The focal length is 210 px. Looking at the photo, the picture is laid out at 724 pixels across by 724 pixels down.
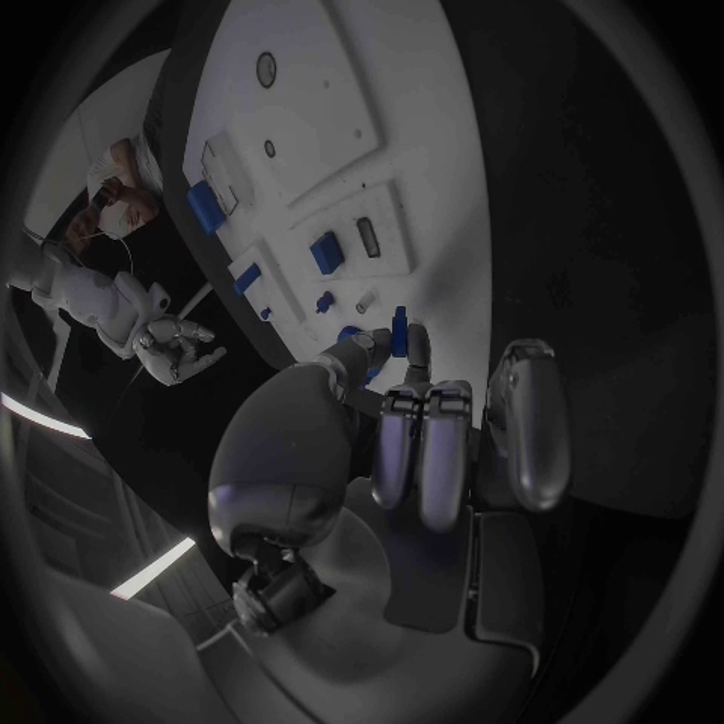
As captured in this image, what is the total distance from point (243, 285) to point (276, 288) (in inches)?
1.70

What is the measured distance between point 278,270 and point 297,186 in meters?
0.111

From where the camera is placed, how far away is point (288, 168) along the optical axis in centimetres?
11.7

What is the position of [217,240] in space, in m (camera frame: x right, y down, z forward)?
(-0.263, -0.177, 0.284)

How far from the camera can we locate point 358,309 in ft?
0.552

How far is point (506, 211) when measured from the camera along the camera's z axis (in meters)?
0.078

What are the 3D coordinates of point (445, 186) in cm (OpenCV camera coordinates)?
(4.2, -7.4, 8.5)

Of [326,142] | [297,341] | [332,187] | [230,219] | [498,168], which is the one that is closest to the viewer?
[498,168]

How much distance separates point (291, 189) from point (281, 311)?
0.506 feet

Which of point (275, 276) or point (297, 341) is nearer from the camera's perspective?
point (275, 276)

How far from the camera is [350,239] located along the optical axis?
133 mm

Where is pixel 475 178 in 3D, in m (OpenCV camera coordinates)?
(0.054, -0.072, 0.074)

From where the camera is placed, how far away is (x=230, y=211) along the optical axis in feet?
0.560

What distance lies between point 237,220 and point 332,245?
0.175 meters

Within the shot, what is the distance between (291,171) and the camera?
11.8 centimetres

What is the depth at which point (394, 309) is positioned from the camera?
164mm

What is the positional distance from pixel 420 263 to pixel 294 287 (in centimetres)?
16.0

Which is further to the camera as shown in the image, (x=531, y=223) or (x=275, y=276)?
(x=275, y=276)

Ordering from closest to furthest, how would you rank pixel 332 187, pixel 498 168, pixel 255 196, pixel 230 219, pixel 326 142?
pixel 498 168 → pixel 326 142 → pixel 332 187 → pixel 255 196 → pixel 230 219

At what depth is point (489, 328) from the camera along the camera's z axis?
0.403 ft

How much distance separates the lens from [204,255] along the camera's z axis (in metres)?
0.382

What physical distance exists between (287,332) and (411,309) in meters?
0.236

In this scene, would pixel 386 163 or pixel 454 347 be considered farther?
pixel 454 347
